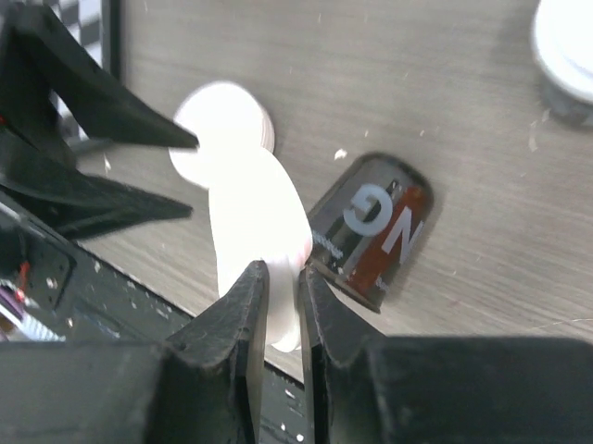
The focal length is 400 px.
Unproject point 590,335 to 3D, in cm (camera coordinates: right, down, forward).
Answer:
(19.1, 7.4, 25.9)

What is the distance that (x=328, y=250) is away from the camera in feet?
0.802

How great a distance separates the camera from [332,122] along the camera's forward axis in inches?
13.79

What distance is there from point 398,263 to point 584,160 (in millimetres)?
147

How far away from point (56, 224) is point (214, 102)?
0.580 feet

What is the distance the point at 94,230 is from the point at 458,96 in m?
0.280

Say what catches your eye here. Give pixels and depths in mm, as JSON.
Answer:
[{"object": "loose lid", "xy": [223, 115], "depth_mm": 350}, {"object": "held lid", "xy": [259, 222], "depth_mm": 143}, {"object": "tipped cup", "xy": [371, 226], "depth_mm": 246}]

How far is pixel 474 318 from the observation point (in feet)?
0.943

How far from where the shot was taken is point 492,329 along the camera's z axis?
0.925 feet

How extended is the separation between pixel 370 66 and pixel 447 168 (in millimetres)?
112

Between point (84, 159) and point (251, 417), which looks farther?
point (84, 159)

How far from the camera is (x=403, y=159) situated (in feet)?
1.054

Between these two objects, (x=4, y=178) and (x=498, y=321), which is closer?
(x=4, y=178)

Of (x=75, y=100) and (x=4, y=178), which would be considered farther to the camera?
(x=75, y=100)

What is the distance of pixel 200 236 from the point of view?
394 mm

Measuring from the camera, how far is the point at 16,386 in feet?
0.102

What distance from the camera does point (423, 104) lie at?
0.320 meters

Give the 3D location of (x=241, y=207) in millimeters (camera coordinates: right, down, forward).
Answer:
(-20, -5, 147)
